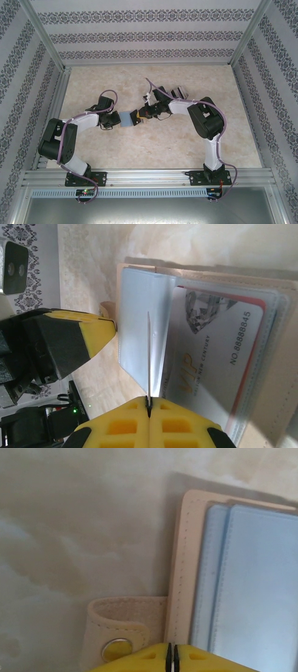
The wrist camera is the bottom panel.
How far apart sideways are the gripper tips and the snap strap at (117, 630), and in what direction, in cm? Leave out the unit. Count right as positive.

-2.0

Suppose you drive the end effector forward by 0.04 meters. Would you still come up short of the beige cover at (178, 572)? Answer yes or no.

no

